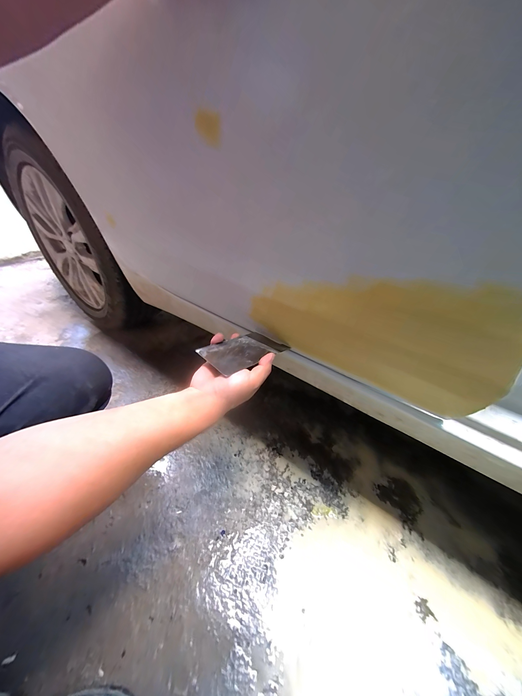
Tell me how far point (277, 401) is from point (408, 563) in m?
0.415

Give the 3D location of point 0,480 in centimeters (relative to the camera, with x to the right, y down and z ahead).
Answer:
(-19.5, 9.9, 17.3)

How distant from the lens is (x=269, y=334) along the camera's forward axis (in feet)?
1.334

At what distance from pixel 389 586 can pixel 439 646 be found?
78mm

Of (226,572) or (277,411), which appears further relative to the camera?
(277,411)

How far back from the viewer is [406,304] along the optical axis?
0.781 ft

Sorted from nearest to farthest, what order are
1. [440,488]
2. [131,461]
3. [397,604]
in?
1. [131,461]
2. [397,604]
3. [440,488]

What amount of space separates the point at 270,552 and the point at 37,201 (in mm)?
1176

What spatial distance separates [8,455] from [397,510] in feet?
2.030

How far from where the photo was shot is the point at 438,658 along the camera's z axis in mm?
333

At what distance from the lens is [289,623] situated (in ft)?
1.157

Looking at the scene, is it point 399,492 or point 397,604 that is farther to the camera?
point 399,492

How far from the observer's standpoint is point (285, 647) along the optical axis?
334 millimetres

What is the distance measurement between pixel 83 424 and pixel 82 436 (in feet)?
0.049

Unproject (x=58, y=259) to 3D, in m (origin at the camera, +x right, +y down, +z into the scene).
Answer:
(-0.785, -0.344, 0.898)

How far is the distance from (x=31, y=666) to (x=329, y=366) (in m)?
0.602

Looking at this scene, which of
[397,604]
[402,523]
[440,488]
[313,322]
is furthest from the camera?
[440,488]

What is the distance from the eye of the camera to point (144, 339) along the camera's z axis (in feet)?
3.016

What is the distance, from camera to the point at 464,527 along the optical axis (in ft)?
1.499

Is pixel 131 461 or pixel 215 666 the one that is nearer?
pixel 131 461

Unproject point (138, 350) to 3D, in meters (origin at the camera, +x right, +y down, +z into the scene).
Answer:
(-0.464, 0.008, 0.882)

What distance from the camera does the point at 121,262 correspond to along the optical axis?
57.4cm

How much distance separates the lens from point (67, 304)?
111.7 cm
